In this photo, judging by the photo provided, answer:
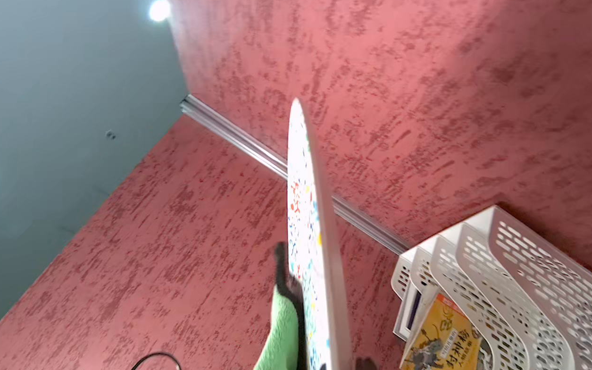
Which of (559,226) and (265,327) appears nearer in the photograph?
(559,226)

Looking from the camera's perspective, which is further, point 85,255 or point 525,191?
point 85,255

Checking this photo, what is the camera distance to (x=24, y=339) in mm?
699

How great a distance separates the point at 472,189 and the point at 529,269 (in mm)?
149

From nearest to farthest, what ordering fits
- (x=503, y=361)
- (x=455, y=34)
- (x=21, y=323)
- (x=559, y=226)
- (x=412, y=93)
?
(x=455, y=34)
(x=412, y=93)
(x=559, y=226)
(x=503, y=361)
(x=21, y=323)

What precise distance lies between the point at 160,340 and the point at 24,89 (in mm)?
1731

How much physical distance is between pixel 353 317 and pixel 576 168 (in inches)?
22.99

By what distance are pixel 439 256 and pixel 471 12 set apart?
1.456ft

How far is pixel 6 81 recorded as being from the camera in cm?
176.3

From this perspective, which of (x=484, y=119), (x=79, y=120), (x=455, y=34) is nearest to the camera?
(x=455, y=34)

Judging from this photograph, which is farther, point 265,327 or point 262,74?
point 265,327

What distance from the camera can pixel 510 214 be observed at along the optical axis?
1.671 ft

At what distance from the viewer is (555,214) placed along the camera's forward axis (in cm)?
44.7

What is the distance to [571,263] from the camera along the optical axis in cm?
47.8

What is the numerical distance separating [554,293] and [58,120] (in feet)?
8.220

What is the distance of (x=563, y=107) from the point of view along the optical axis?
0.320m

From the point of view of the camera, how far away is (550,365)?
0.486 m

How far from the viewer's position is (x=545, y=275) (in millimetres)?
455

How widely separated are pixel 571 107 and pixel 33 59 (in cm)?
223.4

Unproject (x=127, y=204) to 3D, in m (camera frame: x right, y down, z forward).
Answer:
(-0.383, 0.044, 0.805)

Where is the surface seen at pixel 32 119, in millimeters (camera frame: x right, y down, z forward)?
(-1407, -326, 1982)

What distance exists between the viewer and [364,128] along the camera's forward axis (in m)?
0.559

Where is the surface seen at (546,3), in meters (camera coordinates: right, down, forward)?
(0.229, -0.155, 0.264)
